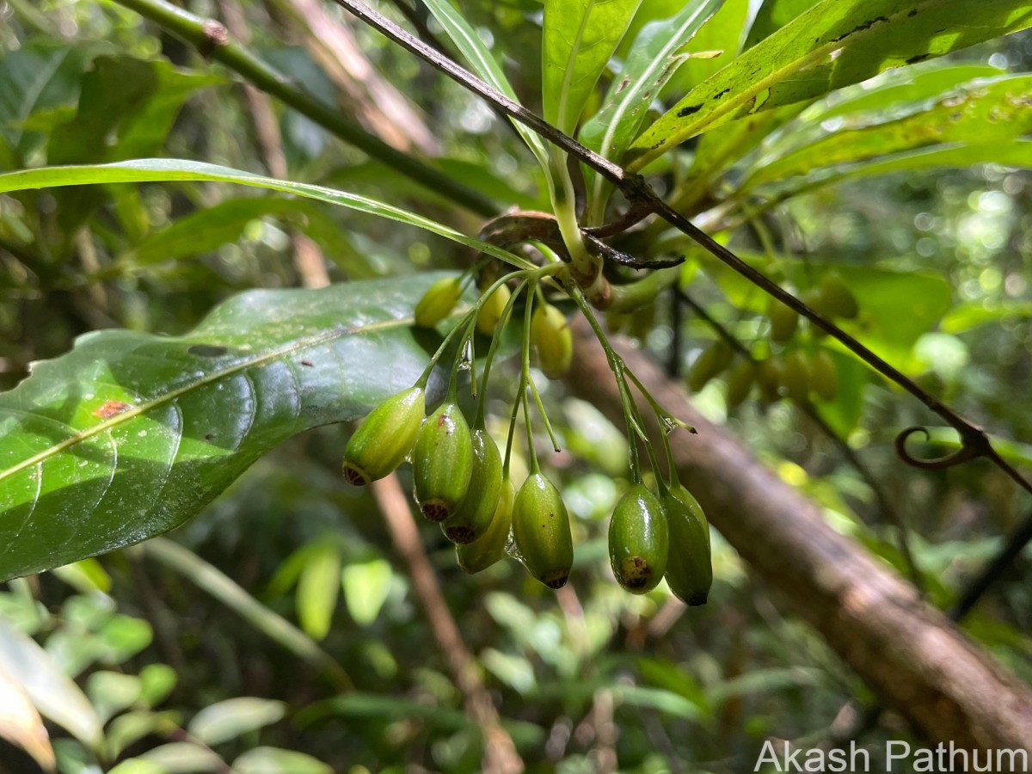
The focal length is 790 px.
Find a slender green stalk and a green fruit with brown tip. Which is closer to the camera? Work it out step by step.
Slender green stalk: at (243, 605), depth: about 28.9 cm
Green fruit with brown tip: at (442, 463), depth: about 11.1 cm
Depths: 11.1 < 28.9
Answer: green fruit with brown tip
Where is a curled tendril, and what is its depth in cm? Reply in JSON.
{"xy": [937, 461], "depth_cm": 14.4}
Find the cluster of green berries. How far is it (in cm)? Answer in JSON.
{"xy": [489, 488], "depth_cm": 11.6}
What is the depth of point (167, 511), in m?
0.110
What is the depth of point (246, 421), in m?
0.123
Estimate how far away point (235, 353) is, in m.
0.133
